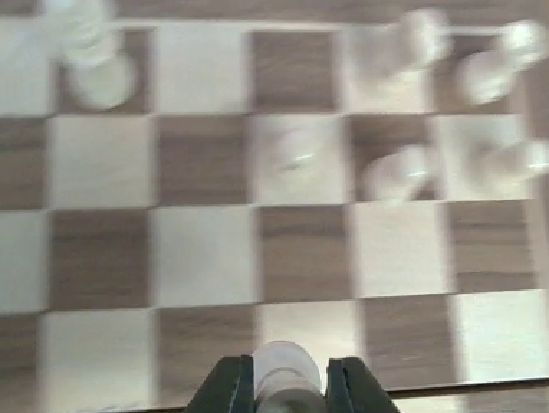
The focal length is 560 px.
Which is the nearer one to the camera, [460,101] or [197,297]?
[197,297]

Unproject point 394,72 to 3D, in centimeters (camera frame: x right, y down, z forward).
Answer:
(3.6, -4.1, 16.9)

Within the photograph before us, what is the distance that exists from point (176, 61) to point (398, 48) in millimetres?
71

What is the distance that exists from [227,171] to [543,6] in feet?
0.43

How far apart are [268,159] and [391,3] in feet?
0.24

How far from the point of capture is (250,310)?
0.553ft

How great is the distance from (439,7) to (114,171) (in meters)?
0.12

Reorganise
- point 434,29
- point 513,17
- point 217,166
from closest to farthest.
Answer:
point 434,29
point 217,166
point 513,17

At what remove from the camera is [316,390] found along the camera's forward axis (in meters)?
0.10

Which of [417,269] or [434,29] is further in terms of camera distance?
[417,269]

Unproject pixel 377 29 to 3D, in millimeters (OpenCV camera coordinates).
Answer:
(36, -61, 192)

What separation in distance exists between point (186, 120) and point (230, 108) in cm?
1.5

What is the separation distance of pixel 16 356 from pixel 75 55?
3.32 inches

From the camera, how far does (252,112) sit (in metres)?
0.18

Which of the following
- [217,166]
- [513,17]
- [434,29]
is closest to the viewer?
[434,29]

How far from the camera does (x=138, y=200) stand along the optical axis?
6.73 inches

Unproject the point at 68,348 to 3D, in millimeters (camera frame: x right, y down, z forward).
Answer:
(-58, 40, 161)

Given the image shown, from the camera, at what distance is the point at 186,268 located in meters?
0.17

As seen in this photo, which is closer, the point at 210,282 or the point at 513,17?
the point at 210,282

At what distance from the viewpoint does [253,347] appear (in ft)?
0.55

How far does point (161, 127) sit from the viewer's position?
0.578 ft

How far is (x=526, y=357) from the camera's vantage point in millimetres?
175

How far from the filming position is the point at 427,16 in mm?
153
